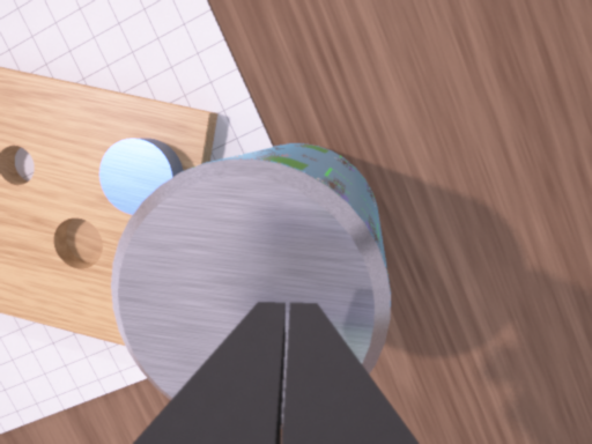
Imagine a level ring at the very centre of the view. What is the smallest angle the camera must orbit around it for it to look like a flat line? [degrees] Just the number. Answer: 76
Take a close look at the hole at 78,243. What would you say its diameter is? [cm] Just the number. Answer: 2.5
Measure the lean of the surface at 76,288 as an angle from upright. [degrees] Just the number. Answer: 90
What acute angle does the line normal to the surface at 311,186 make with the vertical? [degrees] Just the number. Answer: 46
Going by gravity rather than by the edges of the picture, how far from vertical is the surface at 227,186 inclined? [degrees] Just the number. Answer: 90
